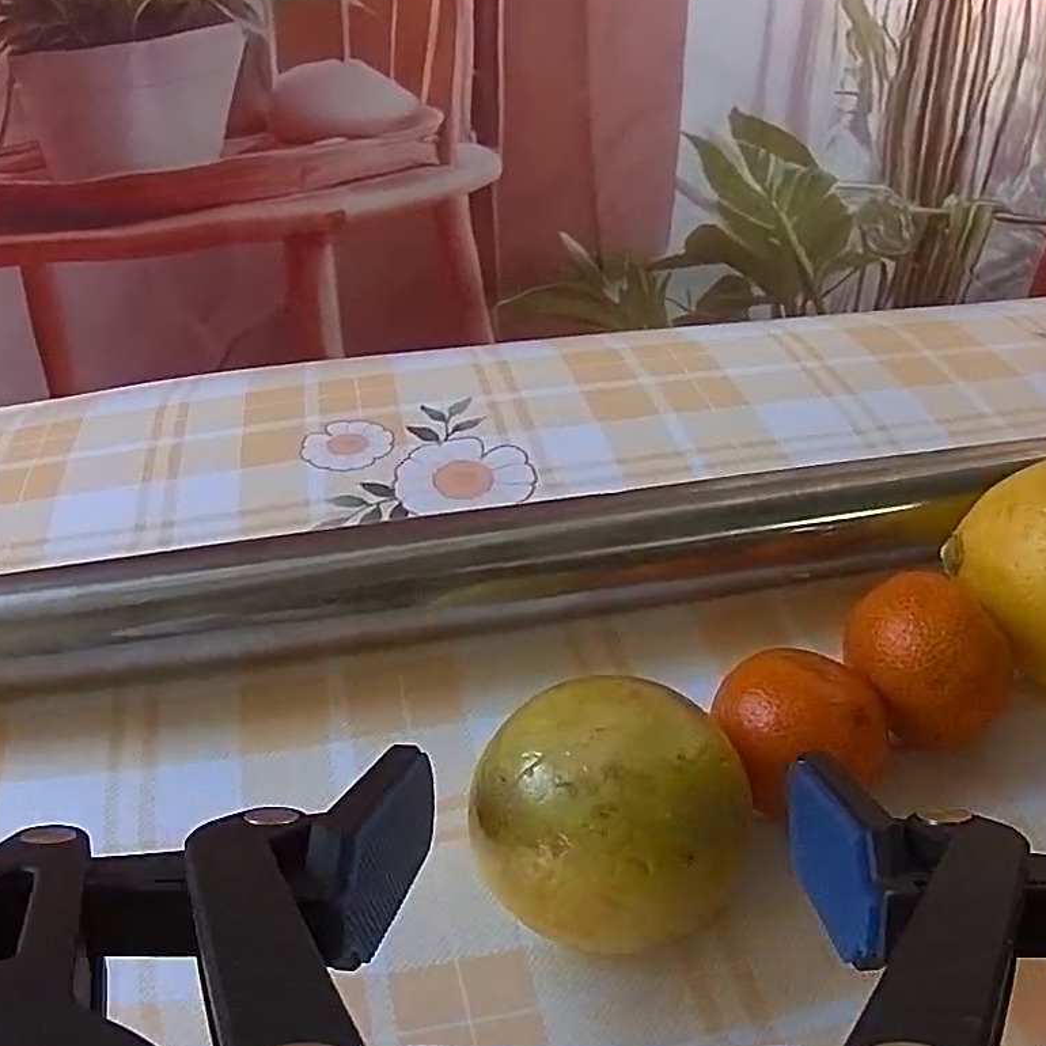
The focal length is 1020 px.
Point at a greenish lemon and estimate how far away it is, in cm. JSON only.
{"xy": [607, 811], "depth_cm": 15.3}
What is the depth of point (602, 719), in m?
0.16
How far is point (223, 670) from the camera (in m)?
0.21
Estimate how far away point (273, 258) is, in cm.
58.8
